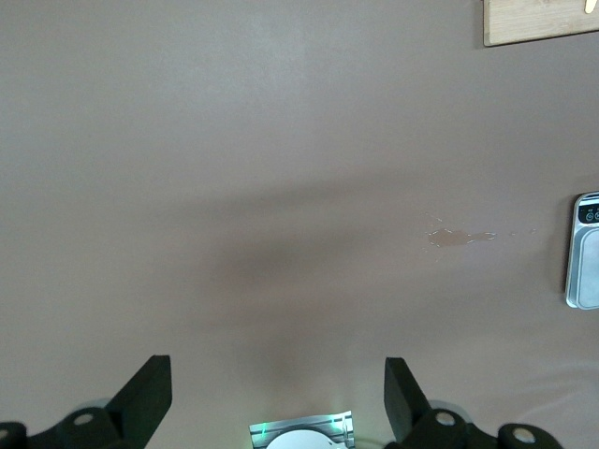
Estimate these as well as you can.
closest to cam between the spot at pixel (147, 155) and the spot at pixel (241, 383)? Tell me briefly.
The closer one is the spot at pixel (147, 155).
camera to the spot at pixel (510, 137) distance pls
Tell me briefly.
Its depth is about 546mm.
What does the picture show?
A mostly bare greyish surface with a small brownish spill, a silver device at the right edge, part of a wooden board at the top right, and black gripper parts along the bottom.
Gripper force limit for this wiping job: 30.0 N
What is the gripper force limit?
The gripper force limit is 30.0 N.
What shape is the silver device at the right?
The part in view looks like a rectangle with rounded corners.
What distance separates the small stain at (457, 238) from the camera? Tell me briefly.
The depth is 591mm.
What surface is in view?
A smooth, plain greyish surface
